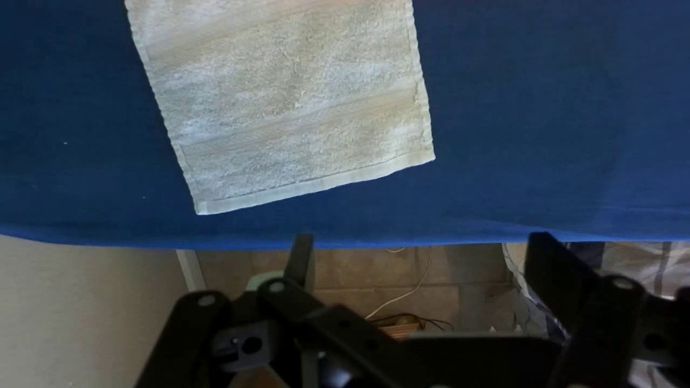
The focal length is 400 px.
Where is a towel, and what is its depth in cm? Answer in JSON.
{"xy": [286, 80], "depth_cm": 34.5}
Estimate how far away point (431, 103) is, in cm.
34.3
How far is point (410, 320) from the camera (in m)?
1.514
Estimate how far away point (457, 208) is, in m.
0.376
